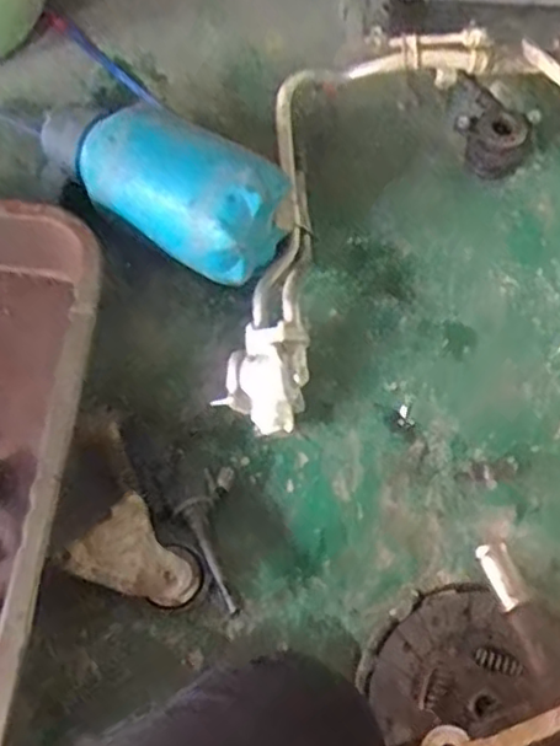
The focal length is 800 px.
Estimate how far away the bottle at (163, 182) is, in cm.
87.2
